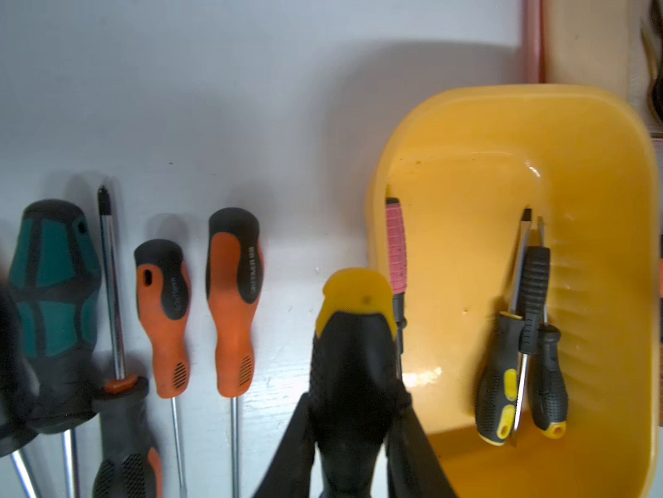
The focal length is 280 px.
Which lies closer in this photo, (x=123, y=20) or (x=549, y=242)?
(x=123, y=20)

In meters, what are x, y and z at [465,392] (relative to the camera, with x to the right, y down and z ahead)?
(0.101, 0.100, 0.203)

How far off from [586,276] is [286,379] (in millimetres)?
211

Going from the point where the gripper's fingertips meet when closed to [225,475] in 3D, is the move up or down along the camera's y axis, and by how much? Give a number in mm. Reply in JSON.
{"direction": "down", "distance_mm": 89}

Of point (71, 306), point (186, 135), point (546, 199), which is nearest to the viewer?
point (71, 306)

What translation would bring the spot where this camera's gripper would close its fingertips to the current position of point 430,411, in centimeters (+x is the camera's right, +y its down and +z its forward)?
(6.6, 6.2, 10.5)

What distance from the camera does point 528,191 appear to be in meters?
0.20

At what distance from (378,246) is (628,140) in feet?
0.49

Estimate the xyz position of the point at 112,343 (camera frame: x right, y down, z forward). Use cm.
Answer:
(-11.9, 4.8, 16.2)

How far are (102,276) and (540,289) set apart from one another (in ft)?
0.91

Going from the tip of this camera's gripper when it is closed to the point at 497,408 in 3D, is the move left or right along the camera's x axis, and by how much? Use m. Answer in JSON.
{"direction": "right", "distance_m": 0.105}

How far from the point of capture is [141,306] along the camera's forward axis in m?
0.15

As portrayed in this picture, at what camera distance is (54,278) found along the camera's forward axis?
0.461 feet

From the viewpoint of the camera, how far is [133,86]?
0.16m

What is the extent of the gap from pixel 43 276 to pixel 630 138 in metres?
0.30

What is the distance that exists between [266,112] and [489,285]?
0.620 ft

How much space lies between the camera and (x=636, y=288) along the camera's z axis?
0.493 feet

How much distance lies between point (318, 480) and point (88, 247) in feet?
0.55

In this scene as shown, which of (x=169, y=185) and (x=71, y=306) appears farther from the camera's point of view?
(x=169, y=185)

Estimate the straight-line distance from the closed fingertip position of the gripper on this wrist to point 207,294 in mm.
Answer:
97

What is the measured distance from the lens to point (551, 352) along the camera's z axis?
0.632ft

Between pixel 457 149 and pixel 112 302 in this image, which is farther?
pixel 457 149

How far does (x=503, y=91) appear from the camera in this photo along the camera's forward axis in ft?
0.40

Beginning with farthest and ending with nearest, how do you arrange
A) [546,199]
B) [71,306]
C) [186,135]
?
[546,199] > [186,135] > [71,306]

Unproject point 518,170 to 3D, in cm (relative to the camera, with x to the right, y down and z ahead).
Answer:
(13.6, -5.4, 19.3)

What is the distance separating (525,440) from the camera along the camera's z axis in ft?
0.67

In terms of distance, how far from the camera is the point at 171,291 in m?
0.15
